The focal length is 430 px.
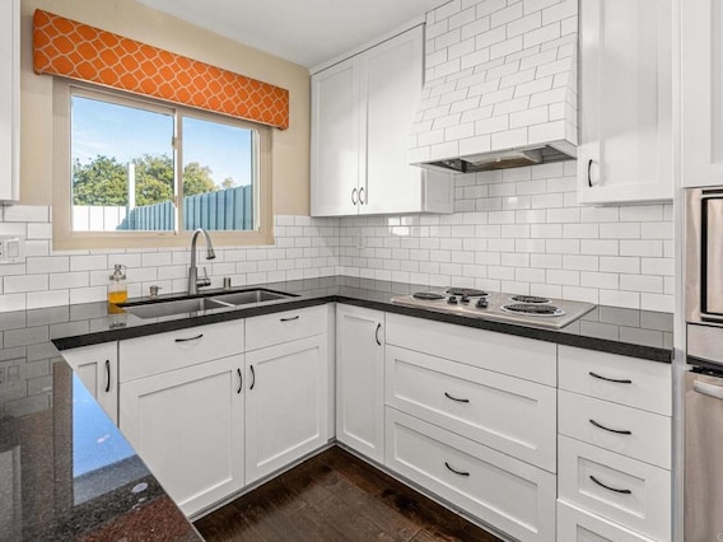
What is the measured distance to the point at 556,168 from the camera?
219cm

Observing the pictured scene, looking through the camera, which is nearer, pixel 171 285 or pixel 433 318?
pixel 433 318

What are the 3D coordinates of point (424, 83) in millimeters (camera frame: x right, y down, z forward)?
(346, -1037, 2373)

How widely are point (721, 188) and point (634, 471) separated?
934mm

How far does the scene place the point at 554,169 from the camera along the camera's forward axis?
219 centimetres

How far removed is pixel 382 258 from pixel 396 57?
1269 mm

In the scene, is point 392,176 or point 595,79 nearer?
point 595,79

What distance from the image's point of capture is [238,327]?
6.55 ft

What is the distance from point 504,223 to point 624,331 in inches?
37.6

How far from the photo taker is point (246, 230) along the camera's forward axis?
113 inches

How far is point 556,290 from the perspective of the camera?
222 cm

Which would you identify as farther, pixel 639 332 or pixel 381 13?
pixel 381 13

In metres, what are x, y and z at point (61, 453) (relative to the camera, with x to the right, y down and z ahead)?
(-0.46, 0.28, 0.65)

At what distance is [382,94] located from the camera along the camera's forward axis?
2.58m

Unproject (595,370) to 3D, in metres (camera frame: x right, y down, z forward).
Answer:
(0.82, 0.35, 1.52)

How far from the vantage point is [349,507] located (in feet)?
6.63

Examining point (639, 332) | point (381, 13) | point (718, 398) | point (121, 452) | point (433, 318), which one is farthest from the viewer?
point (381, 13)

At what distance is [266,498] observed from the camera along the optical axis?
2.08 metres

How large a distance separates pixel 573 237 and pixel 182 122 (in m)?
2.26

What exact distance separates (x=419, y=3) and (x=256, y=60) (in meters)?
1.10

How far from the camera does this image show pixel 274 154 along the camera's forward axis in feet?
9.60

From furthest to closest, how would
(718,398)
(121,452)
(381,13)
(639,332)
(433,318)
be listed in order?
1. (381,13)
2. (433,318)
3. (639,332)
4. (718,398)
5. (121,452)

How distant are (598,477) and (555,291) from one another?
0.94 m
